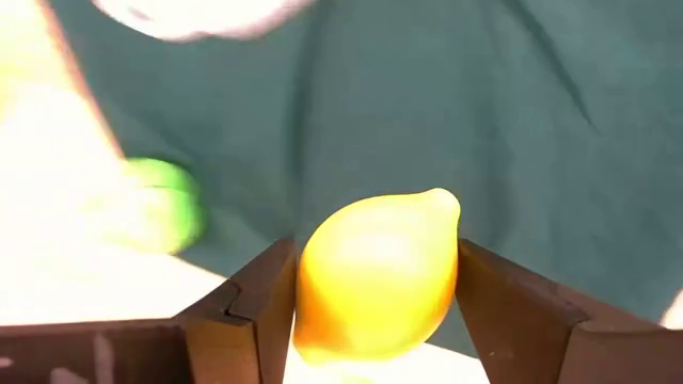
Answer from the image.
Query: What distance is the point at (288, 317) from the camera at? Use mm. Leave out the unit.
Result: 88
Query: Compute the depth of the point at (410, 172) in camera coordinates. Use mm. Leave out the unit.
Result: 180
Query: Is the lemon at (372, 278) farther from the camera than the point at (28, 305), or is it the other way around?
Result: point at (28, 305)
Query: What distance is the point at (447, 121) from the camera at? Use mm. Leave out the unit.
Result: 174
